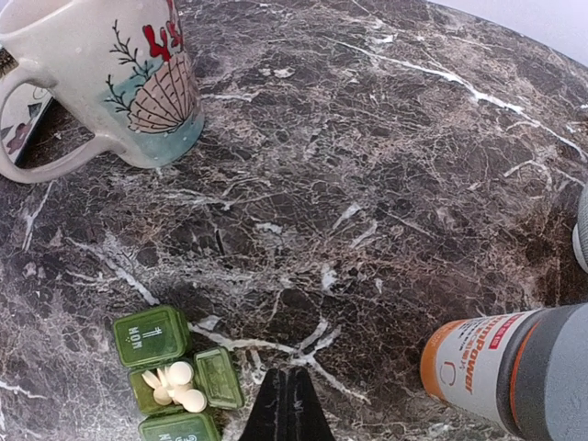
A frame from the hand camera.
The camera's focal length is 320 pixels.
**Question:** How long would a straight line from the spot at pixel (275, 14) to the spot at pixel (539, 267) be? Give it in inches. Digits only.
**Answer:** 12.6

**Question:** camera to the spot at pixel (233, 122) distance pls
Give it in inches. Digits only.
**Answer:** 8.7

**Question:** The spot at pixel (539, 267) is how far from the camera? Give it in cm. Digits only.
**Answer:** 17.6

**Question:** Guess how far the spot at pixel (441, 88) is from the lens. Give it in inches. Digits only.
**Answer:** 9.0

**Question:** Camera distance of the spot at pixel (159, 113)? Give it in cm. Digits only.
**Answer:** 16.2

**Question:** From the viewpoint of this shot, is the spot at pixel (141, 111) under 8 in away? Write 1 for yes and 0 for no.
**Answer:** 1

